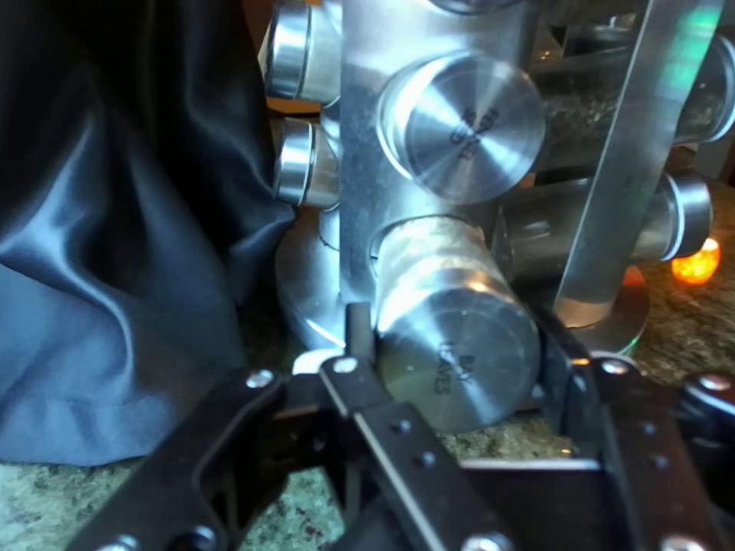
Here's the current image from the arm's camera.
Tell me how far into the scene pixel (x=308, y=184) sits, measured from the camera. (Unit: m)
about 0.267m

Range to pixel (x=413, y=289)? (Unit: m)
about 0.143m

What's the depth of pixel (x=151, y=87) in this frame? (Unit: m)
about 0.327m

Say which is more distant from the camera: pixel (x=612, y=418) or pixel (x=657, y=232).
pixel (x=657, y=232)

